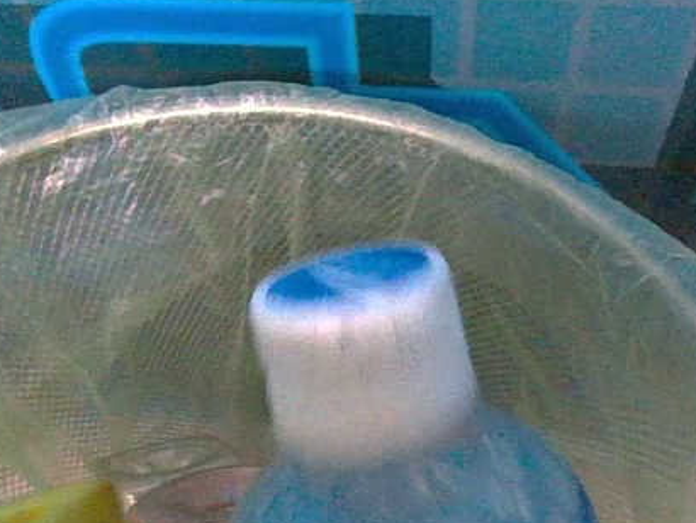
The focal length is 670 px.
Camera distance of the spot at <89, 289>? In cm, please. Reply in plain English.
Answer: The spot at <89, 289> lies at roughly 23cm from the camera.
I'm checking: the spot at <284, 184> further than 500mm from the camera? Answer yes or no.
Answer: no
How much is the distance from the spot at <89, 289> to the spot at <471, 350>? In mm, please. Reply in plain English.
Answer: The real-world distance between the spot at <89, 289> and the spot at <471, 350> is approximately 136mm.
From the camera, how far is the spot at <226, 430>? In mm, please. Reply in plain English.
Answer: Along the camera's viewing axis, the spot at <226, 430> is 297mm out.
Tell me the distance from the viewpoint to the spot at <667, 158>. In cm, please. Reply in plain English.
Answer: The distance from the camera to the spot at <667, 158> is 25cm.
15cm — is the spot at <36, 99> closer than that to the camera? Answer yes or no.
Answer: no
